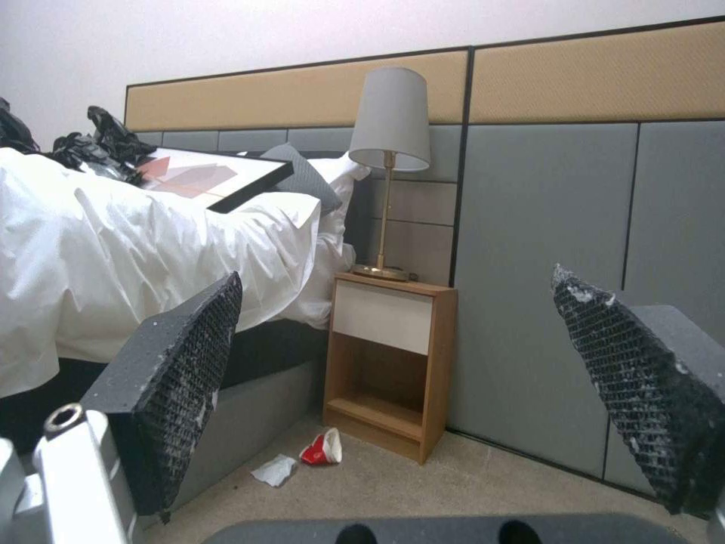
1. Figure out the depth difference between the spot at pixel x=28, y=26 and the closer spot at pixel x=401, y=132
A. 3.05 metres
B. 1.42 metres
B
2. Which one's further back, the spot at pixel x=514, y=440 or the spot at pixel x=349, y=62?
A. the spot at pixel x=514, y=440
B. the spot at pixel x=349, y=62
B
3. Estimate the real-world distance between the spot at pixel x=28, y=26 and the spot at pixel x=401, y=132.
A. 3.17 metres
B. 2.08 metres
A
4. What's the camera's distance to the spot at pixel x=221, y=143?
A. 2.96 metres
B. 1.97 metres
B
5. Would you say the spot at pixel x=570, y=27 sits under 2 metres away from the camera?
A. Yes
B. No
A
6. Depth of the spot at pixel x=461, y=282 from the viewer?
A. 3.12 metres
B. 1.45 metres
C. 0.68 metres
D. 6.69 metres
B
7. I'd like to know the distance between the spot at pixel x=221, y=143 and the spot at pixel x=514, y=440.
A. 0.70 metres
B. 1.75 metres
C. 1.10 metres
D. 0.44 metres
B
